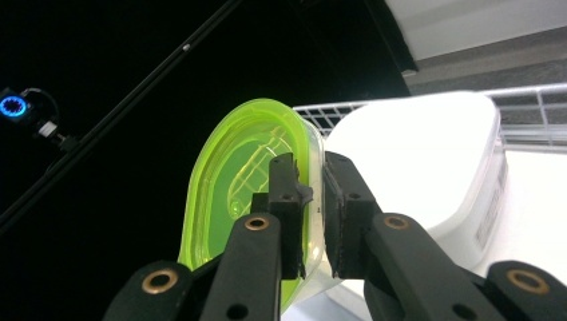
> please estimate depth for the point at [471, 211]
Report lengths in mm. Spell it out.
one hundred fifty-five millimetres
> Give me the range from the camera to the point at [182, 32]. Report lengths in mm. Spell it out.
one thousand eighty-nine millimetres
> How far is the point at [88, 99] from the point at [182, 32] (mm)? Spell it out.
four hundred seven millimetres
